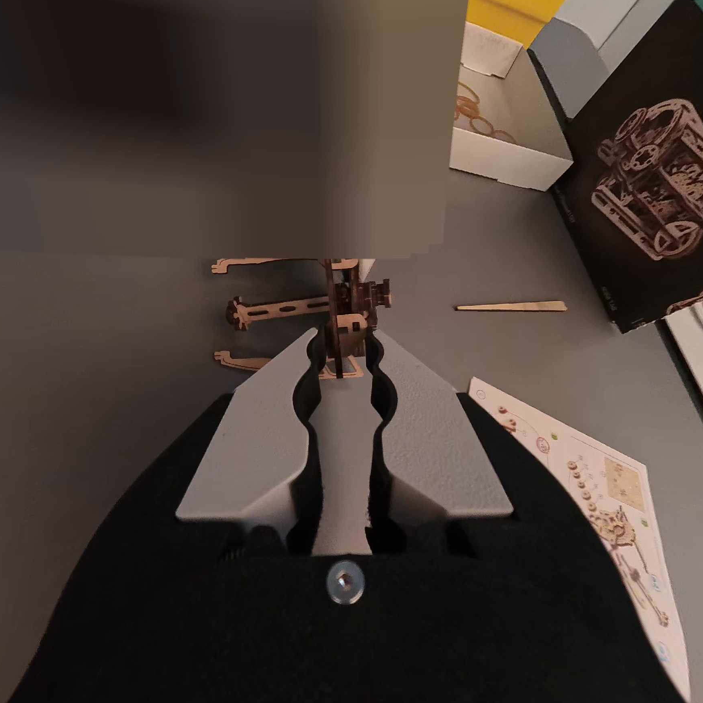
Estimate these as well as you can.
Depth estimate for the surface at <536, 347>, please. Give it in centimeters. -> 24.0 centimeters
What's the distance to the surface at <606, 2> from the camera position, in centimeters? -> 222.8 centimeters
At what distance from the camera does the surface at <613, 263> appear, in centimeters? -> 27.3 centimeters
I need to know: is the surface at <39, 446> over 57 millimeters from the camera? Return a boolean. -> True
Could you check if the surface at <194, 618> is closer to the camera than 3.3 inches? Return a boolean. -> True
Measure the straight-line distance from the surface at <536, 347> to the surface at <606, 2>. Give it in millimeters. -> 3471 millimeters
